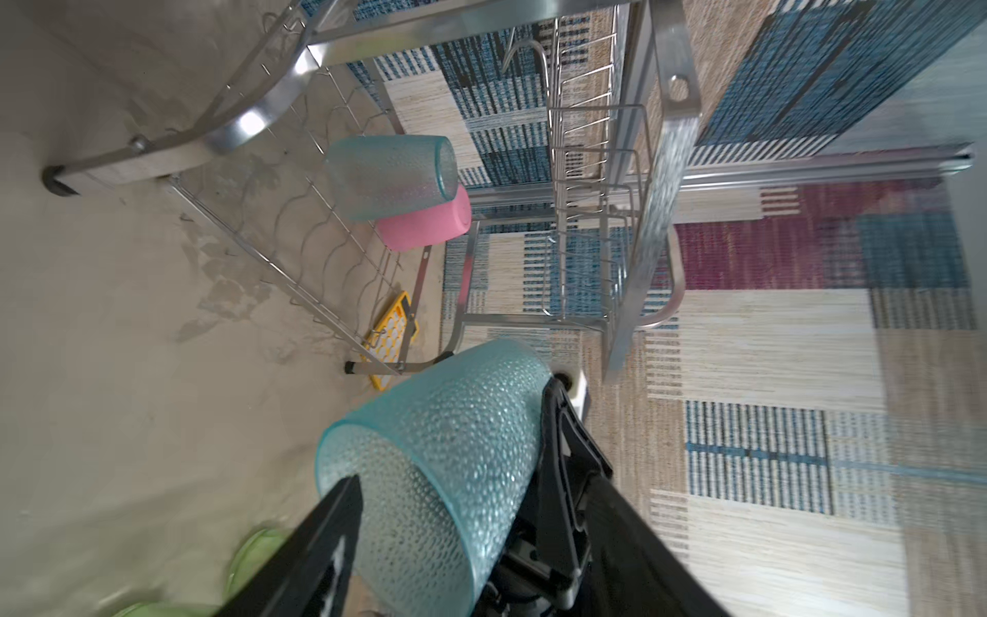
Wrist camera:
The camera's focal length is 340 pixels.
how far from the teal cup at pixel (389, 176) are the gripper tips right now
Measure in millimeters. No need to be exact.
approximately 296 mm
which way to nudge the arm for the pink cup at pixel (427, 224), left or right
left
How far past the fingertips, in the pointing direction, is the pink cup at pixel (427, 224) in millimeters? No need to be exact.
approximately 351 mm
